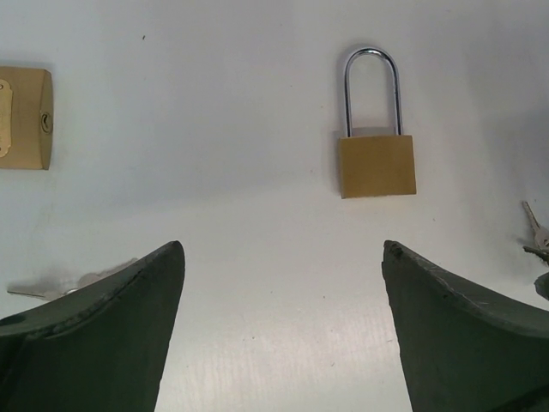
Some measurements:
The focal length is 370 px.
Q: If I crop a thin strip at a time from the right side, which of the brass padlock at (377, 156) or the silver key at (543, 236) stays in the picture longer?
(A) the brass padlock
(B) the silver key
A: (A) the brass padlock
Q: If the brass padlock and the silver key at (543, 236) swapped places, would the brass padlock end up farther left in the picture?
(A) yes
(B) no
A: (B) no
